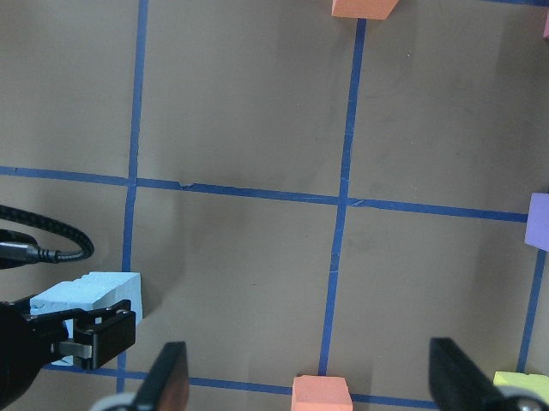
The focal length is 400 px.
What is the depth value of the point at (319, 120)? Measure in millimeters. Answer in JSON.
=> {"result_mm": 449}
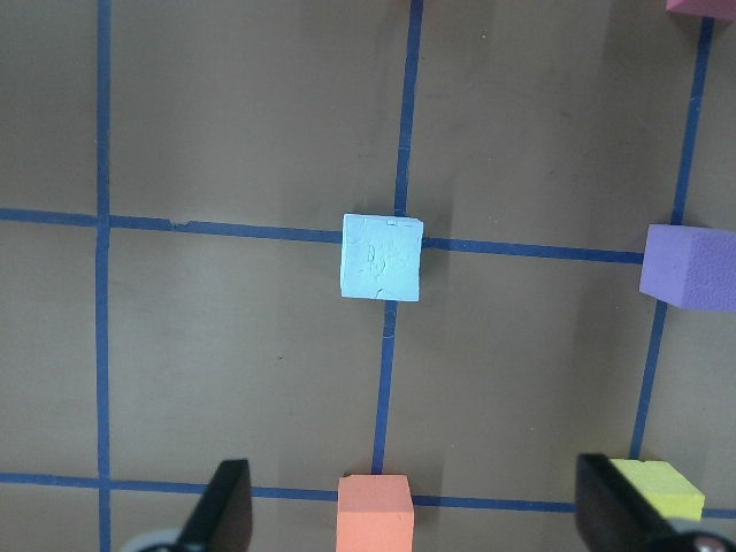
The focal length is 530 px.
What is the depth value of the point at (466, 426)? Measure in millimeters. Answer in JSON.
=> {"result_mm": 482}
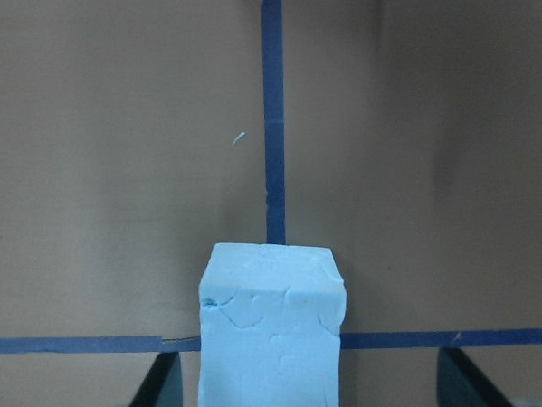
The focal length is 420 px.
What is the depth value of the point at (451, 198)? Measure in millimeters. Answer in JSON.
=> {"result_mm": 217}
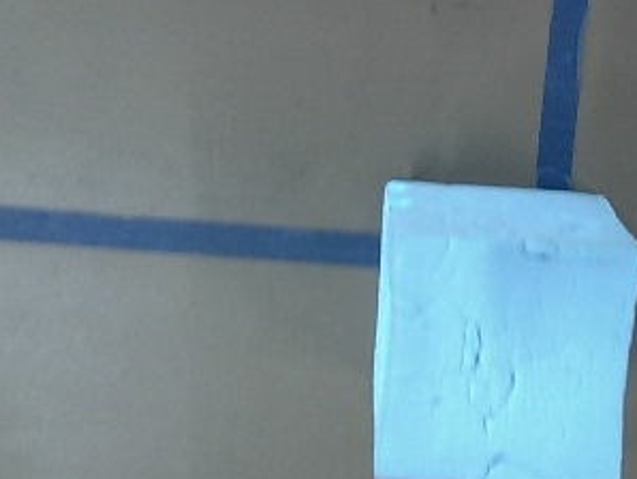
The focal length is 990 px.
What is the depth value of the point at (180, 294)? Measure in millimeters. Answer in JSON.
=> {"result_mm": 287}
